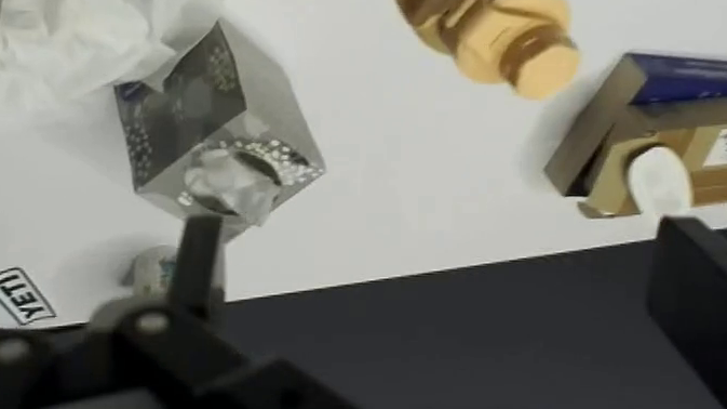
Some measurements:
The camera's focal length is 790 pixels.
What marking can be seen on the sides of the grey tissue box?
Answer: It has clusters of small pale dots.
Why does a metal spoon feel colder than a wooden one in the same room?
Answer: Metal conducts heat away from your hand faster than wood does.
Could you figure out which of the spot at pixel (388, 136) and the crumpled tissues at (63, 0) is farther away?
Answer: spot at pixel (388, 136)
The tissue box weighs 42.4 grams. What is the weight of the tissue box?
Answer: 42.4 grams
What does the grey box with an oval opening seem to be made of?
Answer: It seems to be made of thin cardboard.
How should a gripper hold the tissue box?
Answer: Gently, so the sides don't crush.
